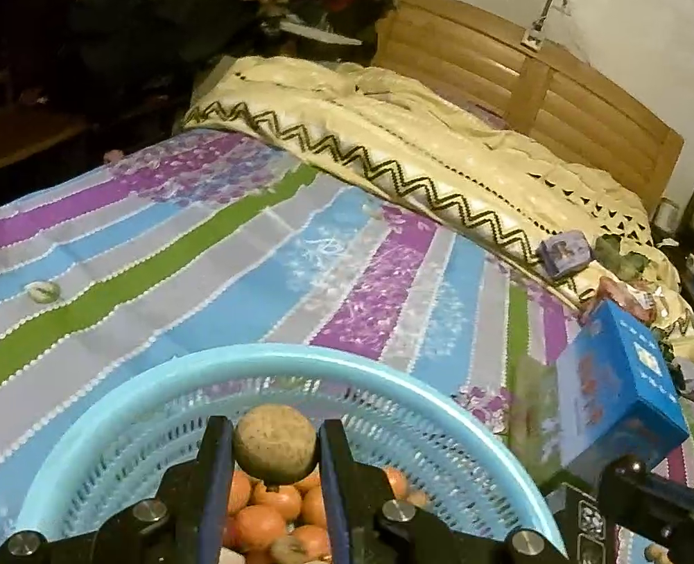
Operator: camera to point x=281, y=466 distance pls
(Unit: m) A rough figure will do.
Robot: about 0.10 m
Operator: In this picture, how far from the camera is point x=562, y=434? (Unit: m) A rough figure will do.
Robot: about 0.36 m
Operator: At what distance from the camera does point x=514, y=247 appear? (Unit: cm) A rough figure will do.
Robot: about 83 cm
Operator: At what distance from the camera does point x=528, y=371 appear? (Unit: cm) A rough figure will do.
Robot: about 54 cm
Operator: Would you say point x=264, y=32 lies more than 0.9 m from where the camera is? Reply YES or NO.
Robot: YES
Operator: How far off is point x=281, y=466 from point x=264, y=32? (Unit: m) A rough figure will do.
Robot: about 1.50 m
